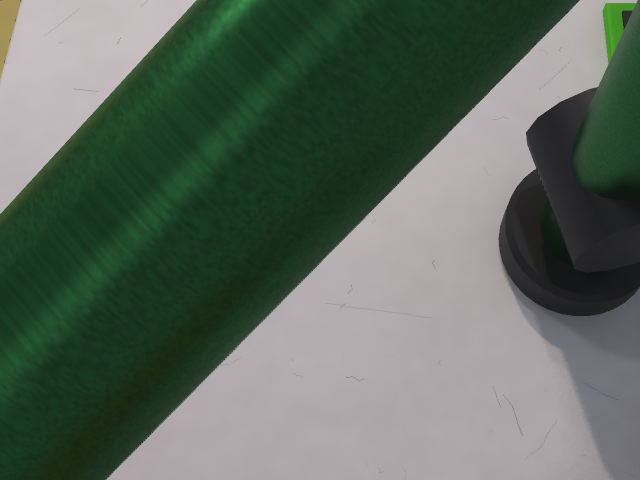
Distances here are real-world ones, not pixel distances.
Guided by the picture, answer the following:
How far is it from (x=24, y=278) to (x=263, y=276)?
4.7 cm

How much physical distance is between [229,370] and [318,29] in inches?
19.54

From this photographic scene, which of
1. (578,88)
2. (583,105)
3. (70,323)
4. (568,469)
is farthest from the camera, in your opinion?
(578,88)

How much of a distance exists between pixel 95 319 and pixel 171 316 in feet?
0.048

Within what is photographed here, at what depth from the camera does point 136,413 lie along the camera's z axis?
0.737 ft

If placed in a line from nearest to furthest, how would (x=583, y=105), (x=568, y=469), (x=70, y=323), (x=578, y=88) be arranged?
(x=70, y=323) → (x=583, y=105) → (x=568, y=469) → (x=578, y=88)

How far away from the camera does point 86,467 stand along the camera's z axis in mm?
228

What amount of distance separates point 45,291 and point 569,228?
0.426m

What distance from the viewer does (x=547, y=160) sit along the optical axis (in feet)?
1.986

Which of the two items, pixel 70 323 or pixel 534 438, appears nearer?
pixel 70 323

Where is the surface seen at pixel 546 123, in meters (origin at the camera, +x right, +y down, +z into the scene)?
(0.125, -0.064, 0.604)

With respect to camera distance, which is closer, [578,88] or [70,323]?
[70,323]

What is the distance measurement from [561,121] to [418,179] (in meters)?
0.149

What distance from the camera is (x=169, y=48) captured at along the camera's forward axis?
21.6cm

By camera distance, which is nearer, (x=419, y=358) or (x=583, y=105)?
(x=583, y=105)

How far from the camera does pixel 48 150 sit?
73.6 centimetres

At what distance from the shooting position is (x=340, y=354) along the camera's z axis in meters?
0.683

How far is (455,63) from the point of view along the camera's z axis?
207 millimetres

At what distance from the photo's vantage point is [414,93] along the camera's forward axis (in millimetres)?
207

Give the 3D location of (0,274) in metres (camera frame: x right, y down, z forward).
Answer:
(-0.064, 0.007, 0.218)

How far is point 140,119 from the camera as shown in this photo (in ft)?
0.696

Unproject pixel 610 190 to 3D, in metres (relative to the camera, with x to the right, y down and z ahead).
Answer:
(0.150, -0.026, 0.565)
